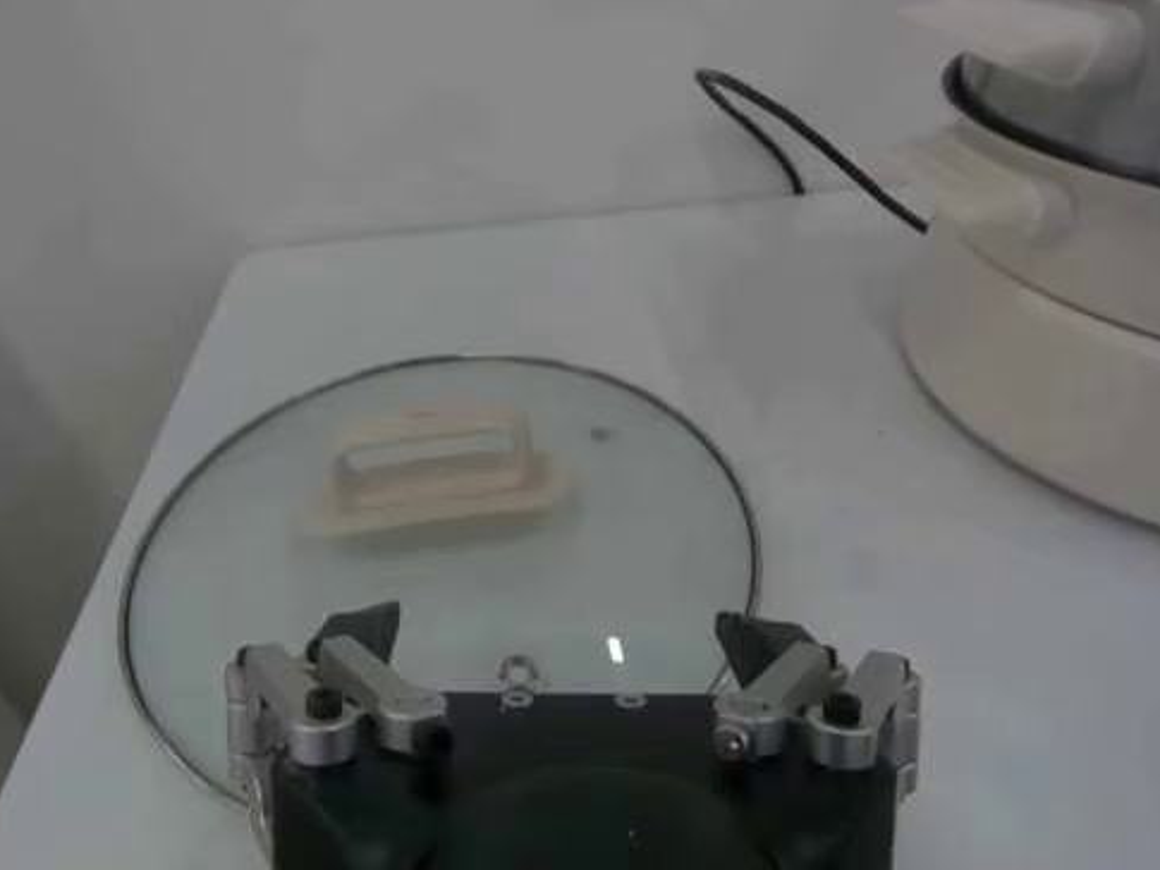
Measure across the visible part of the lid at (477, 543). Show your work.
True size ≈ 28.0 cm
Opposite edges: (122, 621), (739, 486)
Size in pixels = sqrt((739 - 122)^2 + (621 - 486)^2) = 632 px
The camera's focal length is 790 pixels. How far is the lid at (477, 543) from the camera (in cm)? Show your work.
Distance = focal length * true size / size in pixels = 790 * 28.0 / 632 = 35.0 cm
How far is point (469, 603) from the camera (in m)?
0.327
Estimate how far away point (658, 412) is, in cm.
41.9
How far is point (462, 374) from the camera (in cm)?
45.3
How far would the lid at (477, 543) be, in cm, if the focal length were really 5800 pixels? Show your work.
Distance = focal length * true size / size in pixels = 5800 * 28.0 / 632 = 257.0 cm
